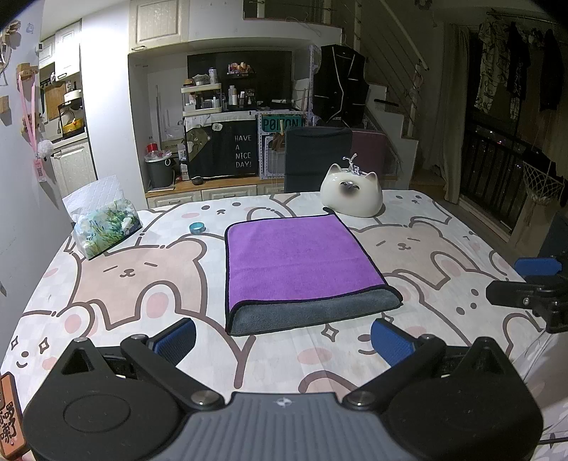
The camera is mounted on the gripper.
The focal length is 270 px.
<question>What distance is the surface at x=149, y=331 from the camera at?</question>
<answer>Approximately 0.38 metres</answer>
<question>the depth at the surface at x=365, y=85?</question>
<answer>Approximately 1.82 metres</answer>
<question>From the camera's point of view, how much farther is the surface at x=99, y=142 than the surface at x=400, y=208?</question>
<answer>Approximately 0.91 metres</answer>
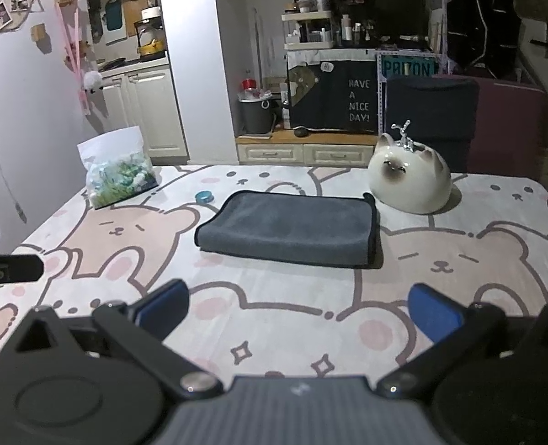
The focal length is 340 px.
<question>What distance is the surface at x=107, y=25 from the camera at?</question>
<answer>Approximately 2.67 metres</answer>
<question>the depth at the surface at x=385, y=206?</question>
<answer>Approximately 0.64 metres</answer>
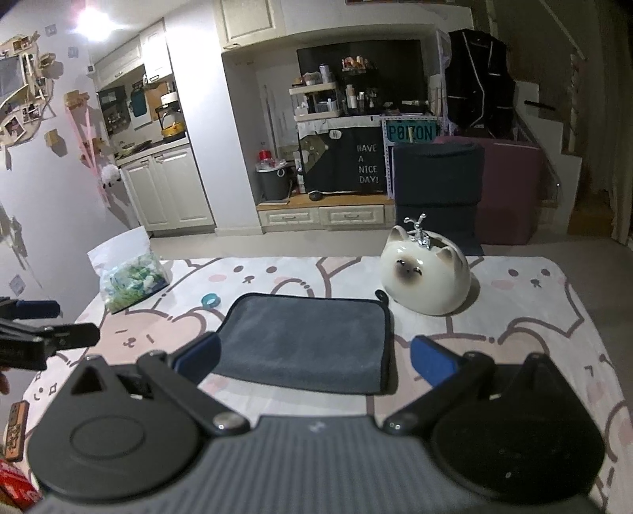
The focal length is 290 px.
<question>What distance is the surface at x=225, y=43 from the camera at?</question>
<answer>Approximately 1.51 metres</answer>
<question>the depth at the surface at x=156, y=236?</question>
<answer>Approximately 2.82 metres</answer>
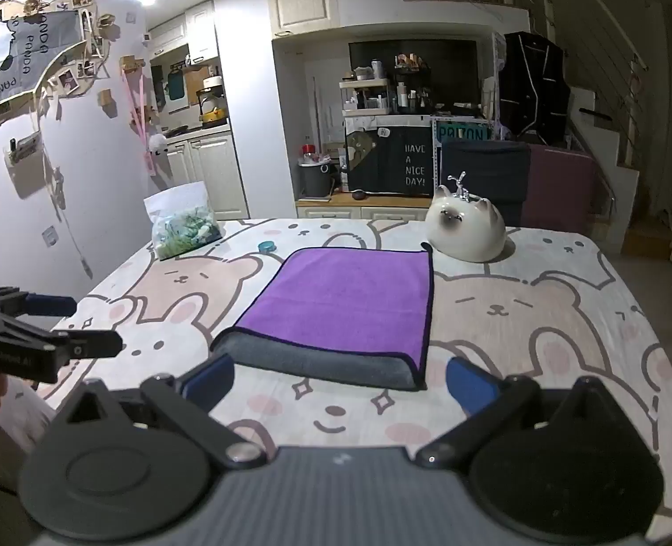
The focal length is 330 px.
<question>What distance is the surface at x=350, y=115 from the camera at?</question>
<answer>Approximately 2.13 metres</answer>
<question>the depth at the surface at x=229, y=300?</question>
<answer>Approximately 0.58 metres</answer>
